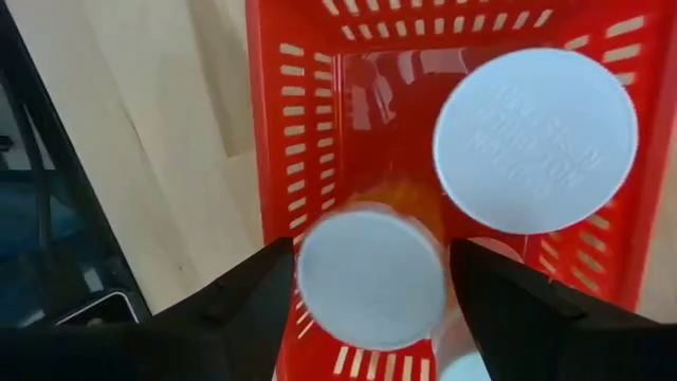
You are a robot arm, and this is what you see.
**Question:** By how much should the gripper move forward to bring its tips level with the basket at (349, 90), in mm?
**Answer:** 65 mm.

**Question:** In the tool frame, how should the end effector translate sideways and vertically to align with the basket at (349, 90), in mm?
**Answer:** 8 mm left, then 44 mm up.

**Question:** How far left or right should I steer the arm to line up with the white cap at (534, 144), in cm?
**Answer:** 3.5 cm right.

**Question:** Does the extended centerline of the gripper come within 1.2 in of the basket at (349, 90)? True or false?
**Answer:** False.

